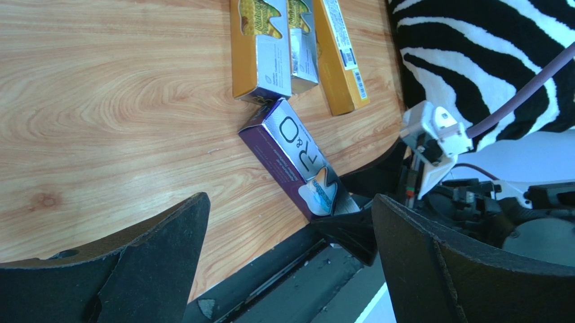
What distance separates the point at <38, 93> from the camera?
About 191 millimetres.

Which is farther from the spot the photo was taken from, the point at <245, 242> or the point at <35, 177>?
The point at <245, 242>.

From this vantage point, how far off is the point at <407, 154>?
About 324 millimetres.

what depth is the point at <71, 91> at
About 205 millimetres.

